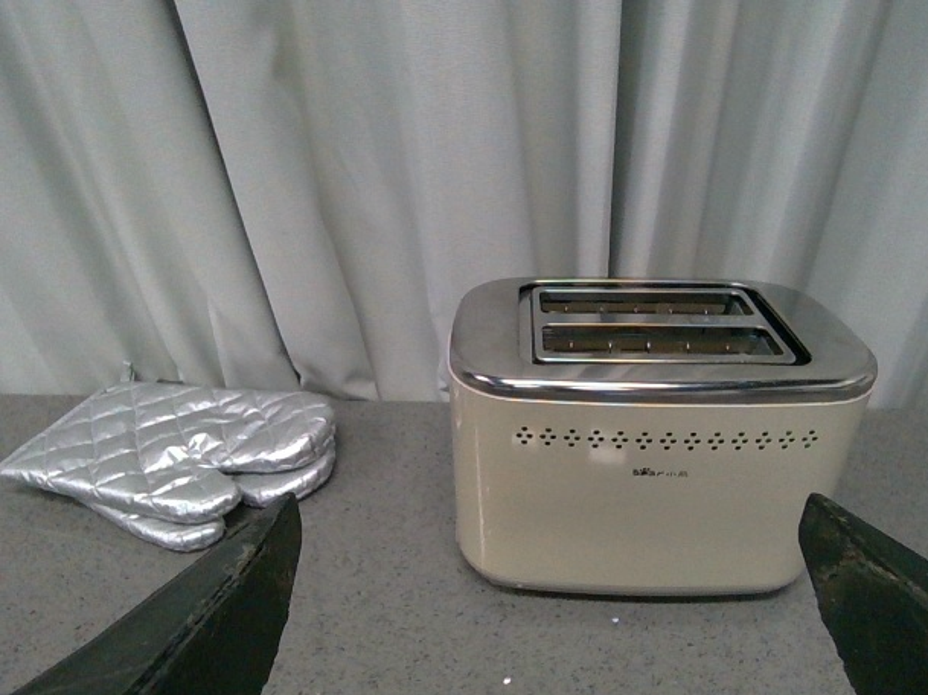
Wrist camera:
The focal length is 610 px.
**Question:** The toaster, left of the hand or right of it?
**Answer:** right

**Question:** How much reach is still needed along the approach axis to get level with the toaster (centimeters)?
**Answer:** 19.7 cm

